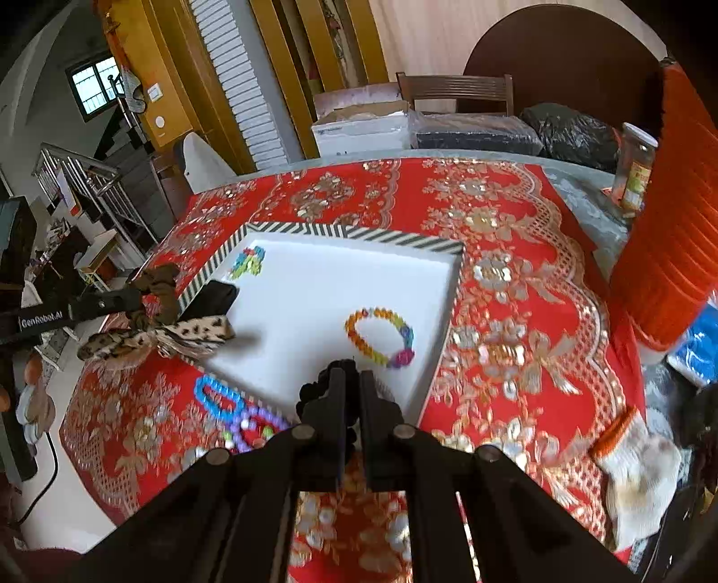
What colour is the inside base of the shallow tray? Plain white
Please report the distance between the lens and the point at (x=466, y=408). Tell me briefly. It's about 20.6 centimetres away.
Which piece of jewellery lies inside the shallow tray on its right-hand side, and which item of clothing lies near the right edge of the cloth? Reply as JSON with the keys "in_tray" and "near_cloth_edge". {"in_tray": "beaded bracelet", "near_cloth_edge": "glove"}
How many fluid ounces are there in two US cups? 16 fluid ounces
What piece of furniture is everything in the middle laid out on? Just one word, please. Table
